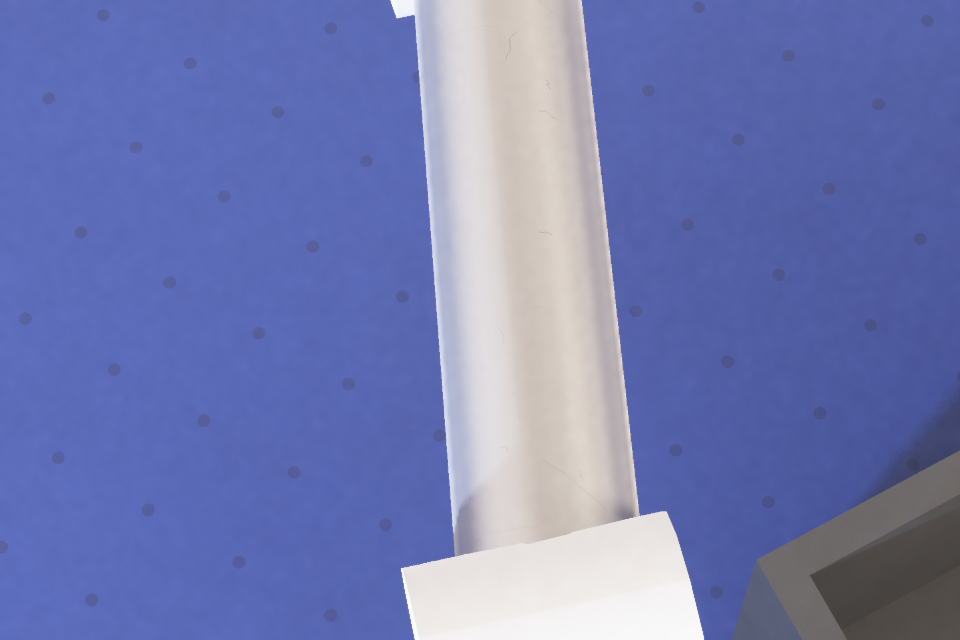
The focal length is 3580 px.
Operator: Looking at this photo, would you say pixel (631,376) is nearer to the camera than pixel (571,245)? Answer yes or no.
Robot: no
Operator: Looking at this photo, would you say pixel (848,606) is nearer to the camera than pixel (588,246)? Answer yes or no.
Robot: no
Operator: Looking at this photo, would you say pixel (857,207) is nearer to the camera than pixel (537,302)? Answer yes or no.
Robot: no
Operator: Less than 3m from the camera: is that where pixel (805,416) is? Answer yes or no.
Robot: yes
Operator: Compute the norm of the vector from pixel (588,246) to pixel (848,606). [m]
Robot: 0.46
